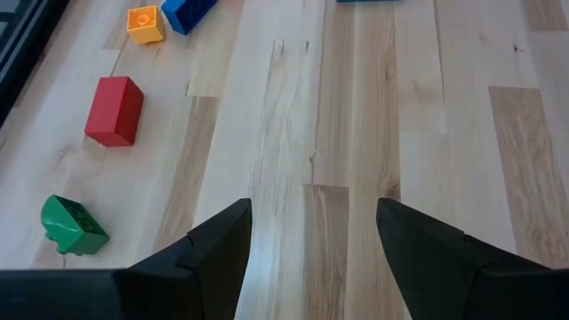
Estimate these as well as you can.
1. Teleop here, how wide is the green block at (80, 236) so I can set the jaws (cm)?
3.4 cm
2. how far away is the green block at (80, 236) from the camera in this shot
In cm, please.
21.9 cm
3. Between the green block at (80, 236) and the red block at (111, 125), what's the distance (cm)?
9.7 cm
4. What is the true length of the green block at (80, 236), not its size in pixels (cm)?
5.5 cm
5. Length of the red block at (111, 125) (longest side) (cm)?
6.8 cm
